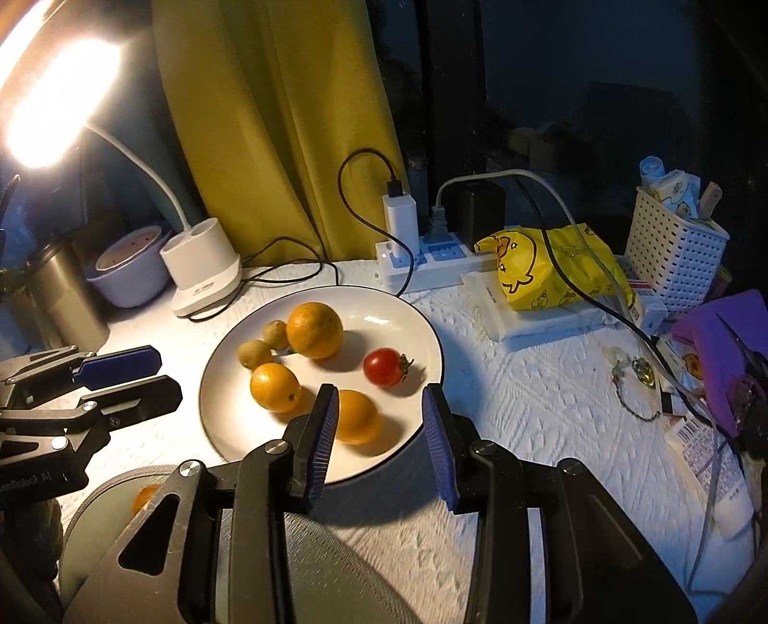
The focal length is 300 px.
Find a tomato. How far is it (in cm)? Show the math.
Location: (385, 367)
Opposite edges: (366, 357), (404, 377)
Apparent size = √((404 − 366)² + (377 − 357)²) = 43 px
Physical size ≈ 2.9 cm
Distance = focal length × physical size / apparent size = 300 × 2.9 / 43 = 20.2 cm
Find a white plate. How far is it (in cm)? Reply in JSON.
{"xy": [377, 319], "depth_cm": 24.6}
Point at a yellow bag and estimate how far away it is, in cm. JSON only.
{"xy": [532, 284], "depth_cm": 20.8}
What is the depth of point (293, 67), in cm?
19.7
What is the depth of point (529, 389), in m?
0.191
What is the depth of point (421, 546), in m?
0.122
